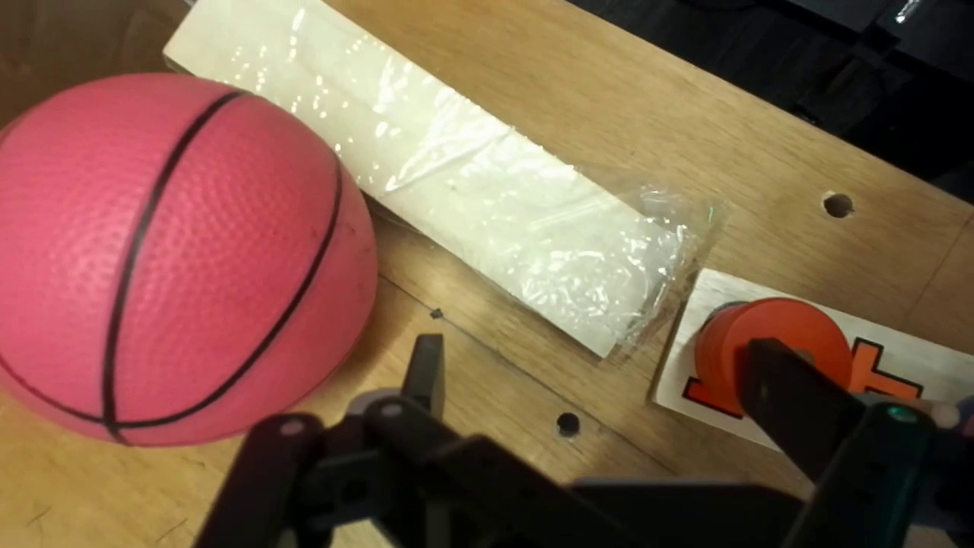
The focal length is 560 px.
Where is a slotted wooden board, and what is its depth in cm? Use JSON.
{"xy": [915, 364], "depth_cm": 18.9}
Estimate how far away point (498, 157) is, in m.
0.213
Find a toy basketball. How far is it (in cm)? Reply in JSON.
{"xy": [191, 271], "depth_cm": 13.6}
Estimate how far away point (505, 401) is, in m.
0.224
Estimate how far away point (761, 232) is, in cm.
21.5
